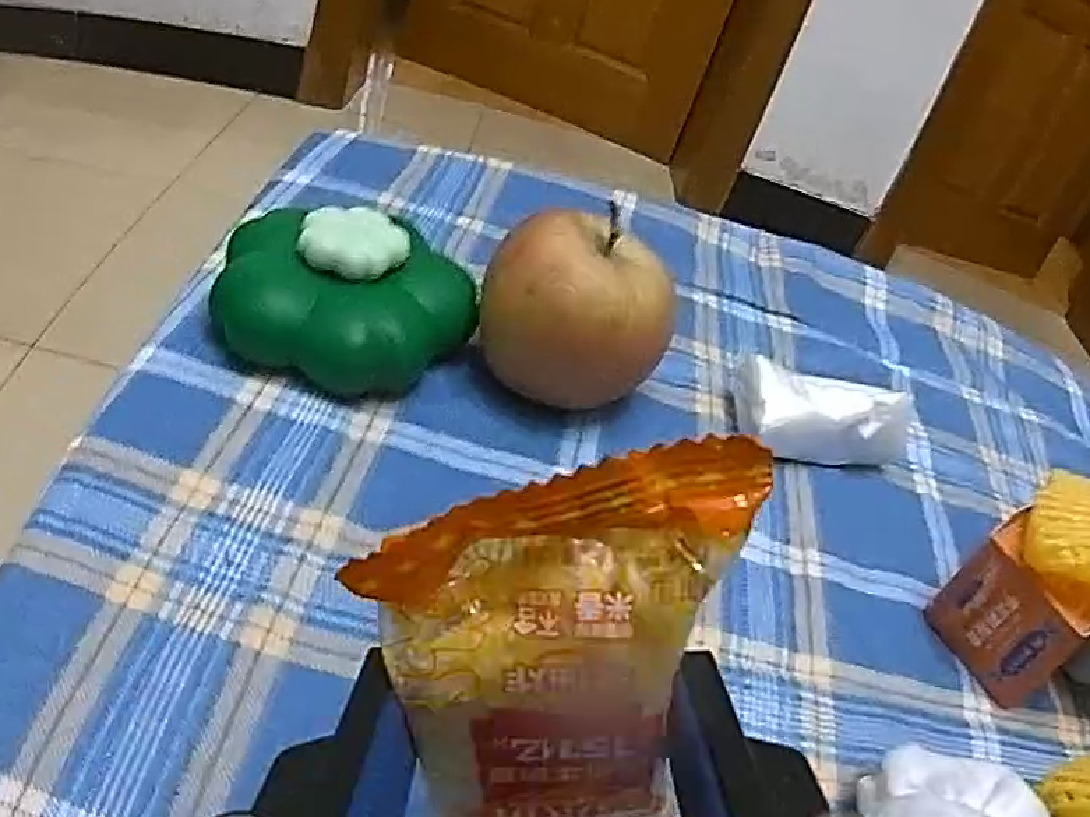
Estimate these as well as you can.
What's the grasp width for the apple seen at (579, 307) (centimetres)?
Probably around 6.6 centimetres.
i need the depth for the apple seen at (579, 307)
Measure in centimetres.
It's 26.9 centimetres away.
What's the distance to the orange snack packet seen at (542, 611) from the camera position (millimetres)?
100 millimetres, roughly.
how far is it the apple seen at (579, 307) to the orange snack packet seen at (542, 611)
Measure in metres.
About 0.181 metres.
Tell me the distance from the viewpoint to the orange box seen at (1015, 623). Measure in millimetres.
I'd estimate 248 millimetres.
